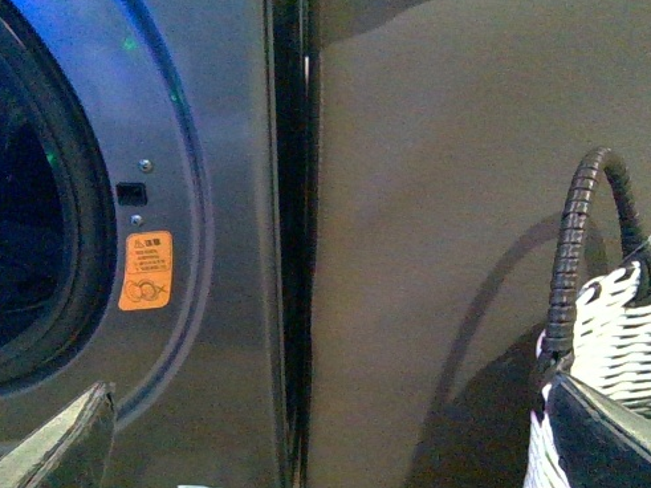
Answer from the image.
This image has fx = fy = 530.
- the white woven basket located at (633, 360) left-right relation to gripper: right
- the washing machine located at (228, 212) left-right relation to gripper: left
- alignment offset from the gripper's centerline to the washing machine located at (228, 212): left: 3.7 cm, then down: 6.2 cm
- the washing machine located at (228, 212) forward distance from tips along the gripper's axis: 22.5 cm
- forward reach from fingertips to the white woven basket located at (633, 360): 20.7 cm
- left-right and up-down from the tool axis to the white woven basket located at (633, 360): right: 23.8 cm, then down: 16.4 cm
